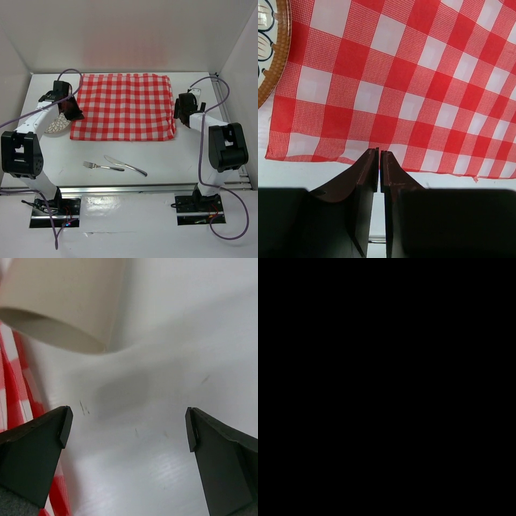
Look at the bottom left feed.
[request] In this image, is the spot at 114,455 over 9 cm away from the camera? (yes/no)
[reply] Yes.
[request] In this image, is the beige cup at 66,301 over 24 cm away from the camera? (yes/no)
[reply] No.
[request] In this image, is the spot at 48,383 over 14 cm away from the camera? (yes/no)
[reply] Yes.
